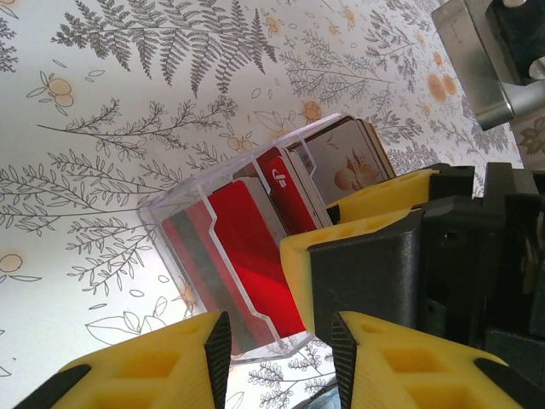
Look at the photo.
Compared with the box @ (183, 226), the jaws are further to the right in the image.
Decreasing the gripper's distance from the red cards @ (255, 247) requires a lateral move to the left.
